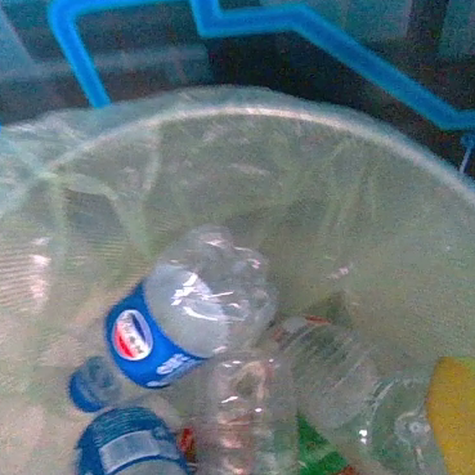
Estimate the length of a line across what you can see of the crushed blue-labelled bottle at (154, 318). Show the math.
Real span ≈ 5.4 cm
Edges: (128, 294), (202, 362)
Span in pixels = √((202 − 128)² + (362 − 294)²) = 100 px
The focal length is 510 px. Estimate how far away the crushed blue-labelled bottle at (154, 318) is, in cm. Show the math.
Distance from the camera = focal length × real span ÷ span in pixels = 510 × 5.4 ÷ 100 = 27.5 cm
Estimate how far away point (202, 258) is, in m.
0.28
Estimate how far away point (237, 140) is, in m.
0.26
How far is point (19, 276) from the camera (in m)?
0.26
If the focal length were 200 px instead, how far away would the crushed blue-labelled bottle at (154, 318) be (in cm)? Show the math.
Distance from the camera = focal length × real span ÷ span in pixels = 200 × 5.4 ÷ 100 = 10.8 cm
